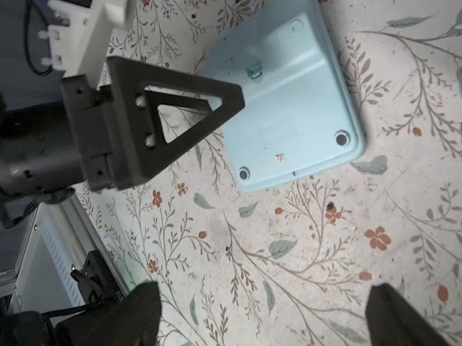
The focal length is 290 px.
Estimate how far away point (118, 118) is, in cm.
15.1
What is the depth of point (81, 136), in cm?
15.9
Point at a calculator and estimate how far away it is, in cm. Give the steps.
Location: (290, 94)
Opposite edges: (255, 12), (304, 176)
Apparent size = sqrt((304 - 255)^2 + (176 - 12)^2) = 171 px
Actual size ≈ 13.3 cm
Distance from the camera = focal length * actual size / apparent size = 290 * 13.3 / 171 = 22.6 cm
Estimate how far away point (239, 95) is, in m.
0.188
